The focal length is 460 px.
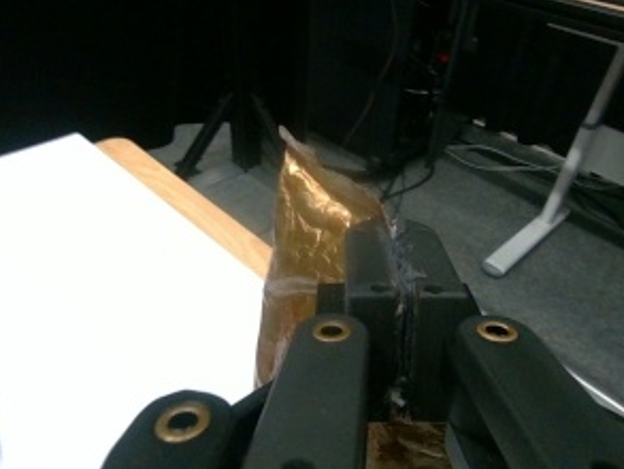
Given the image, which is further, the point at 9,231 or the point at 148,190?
the point at 148,190

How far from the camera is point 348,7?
1.338 metres

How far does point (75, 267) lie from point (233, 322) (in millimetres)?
174

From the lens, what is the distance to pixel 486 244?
1509mm

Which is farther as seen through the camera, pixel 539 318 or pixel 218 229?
pixel 539 318

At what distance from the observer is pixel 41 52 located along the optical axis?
1.182 meters

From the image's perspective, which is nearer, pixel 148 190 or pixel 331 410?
pixel 331 410

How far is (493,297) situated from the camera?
1.330 m

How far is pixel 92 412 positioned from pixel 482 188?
1652 millimetres

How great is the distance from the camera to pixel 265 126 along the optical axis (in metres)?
1.628

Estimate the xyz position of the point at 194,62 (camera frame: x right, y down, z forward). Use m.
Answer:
(-0.383, -0.566, 1.554)

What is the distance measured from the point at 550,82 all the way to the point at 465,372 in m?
2.075

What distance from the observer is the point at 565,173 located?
4.719 feet

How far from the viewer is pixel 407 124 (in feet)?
5.654

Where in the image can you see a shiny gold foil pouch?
(309, 239)

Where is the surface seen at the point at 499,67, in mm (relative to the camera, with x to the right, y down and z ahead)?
(798, -710, 1921)

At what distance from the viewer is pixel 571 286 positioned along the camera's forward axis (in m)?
1.371

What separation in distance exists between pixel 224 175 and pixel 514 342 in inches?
67.95
